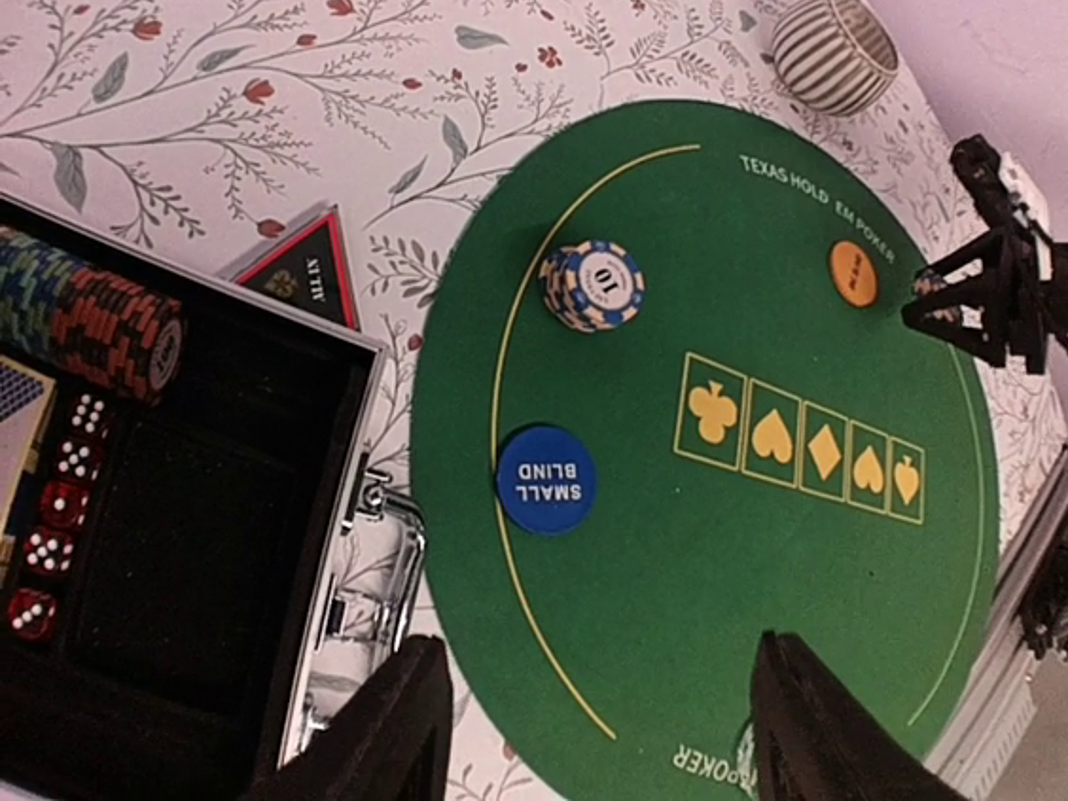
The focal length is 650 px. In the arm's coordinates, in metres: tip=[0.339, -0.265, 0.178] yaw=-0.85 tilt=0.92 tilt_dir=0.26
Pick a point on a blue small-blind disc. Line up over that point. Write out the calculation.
Blue small-blind disc: pixel (544, 468)
Spot straight below the gripper: (388, 598)
Offset right in the image ≈ 0.066 m
Offset up in the image ≈ 0.059 m
Image right, in the arm's axes = (cos(yaw), sin(yaw)) = (cos(-0.85), sin(-0.85)) = (0.660, -0.751)
Image up, in the arm's axes = (-sin(yaw), cos(yaw)) = (0.751, 0.660)
Move = offset right * image right + offset up * image up = 0.066 * (0.660, -0.751) + 0.059 * (0.751, 0.660) = (0.088, -0.011) m
Target = tip + move = (0.339, -0.265) + (0.088, -0.011) = (0.427, -0.276) m
Distance to move = sqrt(0.088^2 + (-0.011)^2) = 0.089 m
Already lined up (within 0.02 m)? 0.089 >= 0.02, so no
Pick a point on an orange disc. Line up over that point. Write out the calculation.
Orange disc: pixel (856, 279)
Spot straight below the gripper: (388, 598)
Offset right in the image ≈ 0.305 m
Offset up in the image ≈ 0.206 m
Image right, in the arm's axes = (cos(yaw), sin(yaw)) = (cos(-0.85), sin(-0.85)) = (0.660, -0.751)
Image up, in the arm's axes = (-sin(yaw), cos(yaw)) = (0.751, 0.660)
Move = offset right * image right + offset up * image up = 0.305 * (0.660, -0.751) + 0.206 * (0.751, 0.660) = (0.356, -0.093) m
Target = tip + move = (0.339, -0.265) + (0.356, -0.093) = (0.695, -0.358) m
Distance to move = sqrt(0.356^2 + (-0.093)^2) = 0.368 m
Already lined up (within 0.02 m)? 0.368 >= 0.02, so no
